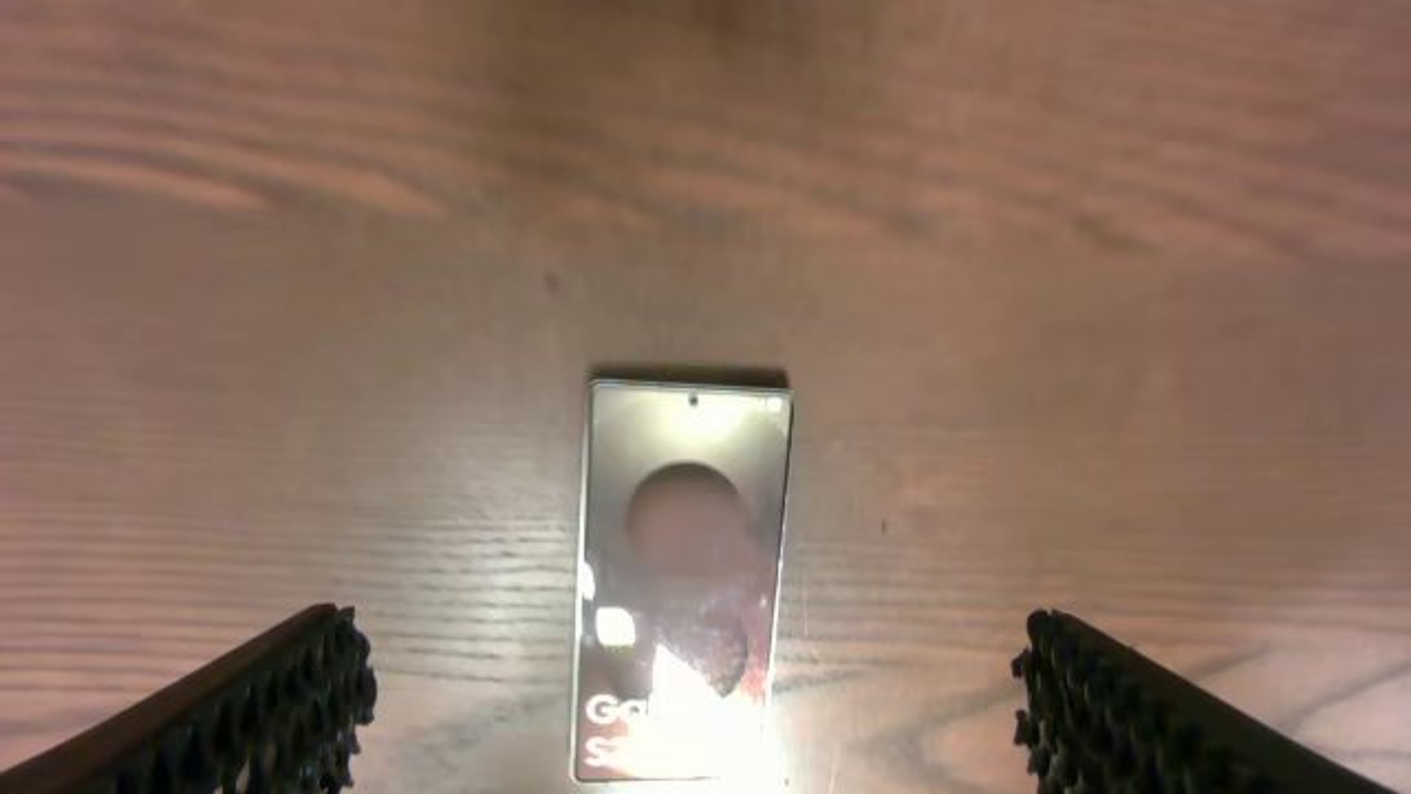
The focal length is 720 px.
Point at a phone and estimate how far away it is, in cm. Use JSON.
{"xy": [684, 440], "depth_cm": 26.6}
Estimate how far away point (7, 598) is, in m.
0.248
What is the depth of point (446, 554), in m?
0.269
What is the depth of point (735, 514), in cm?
27.3
